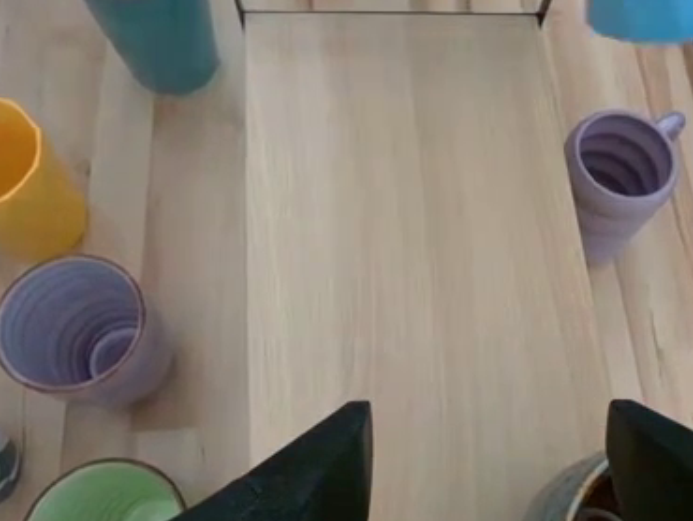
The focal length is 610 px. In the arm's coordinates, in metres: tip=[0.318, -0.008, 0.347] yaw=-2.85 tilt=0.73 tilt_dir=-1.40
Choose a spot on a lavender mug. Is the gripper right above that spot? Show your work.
Lavender mug: at (620, 152)
Spot straight below the gripper: (413, 509)
Offset right in the image ~ 0.161 m
Offset up in the image ~ 0.270 m
Image right, in the arm's axes = (cos(yaw), sin(yaw)) = (cos(-2.85), sin(-2.85)) = (-0.958, -0.287)
Image up, in the arm's axes = (-sin(yaw), cos(yaw)) = (0.287, -0.958)
Move = offset right * image right + offset up * image up = 0.161 * (-0.958, -0.287) + 0.270 * (0.287, -0.958) = (-0.077, -0.305) m
Goal = tip + move = (0.318, -0.008) + (-0.077, -0.305) = (0.241, -0.313) m
Length of the move = sqrt((-0.077)**2 + (-0.305)**2) = 0.315 m
Lined up (within 0.02 m)? 0.315 >= 0.02, so no
